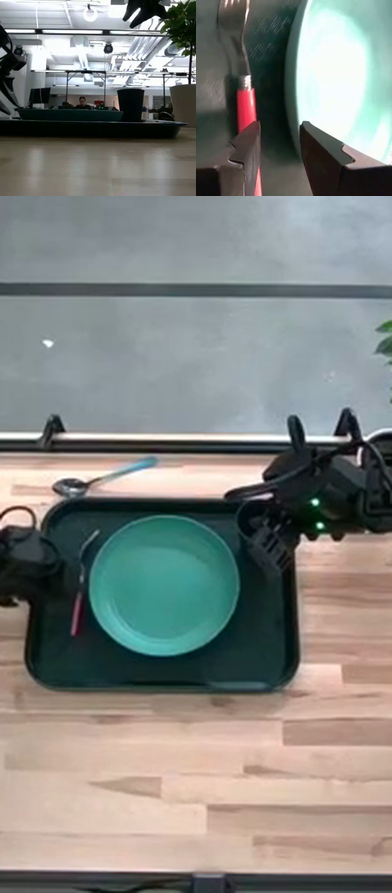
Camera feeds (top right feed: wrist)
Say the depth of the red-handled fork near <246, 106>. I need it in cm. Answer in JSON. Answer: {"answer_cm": 12.7}
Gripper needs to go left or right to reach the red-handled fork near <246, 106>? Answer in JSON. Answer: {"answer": "left"}
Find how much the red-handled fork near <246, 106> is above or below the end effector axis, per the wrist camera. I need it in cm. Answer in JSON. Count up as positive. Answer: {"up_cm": 0.7}
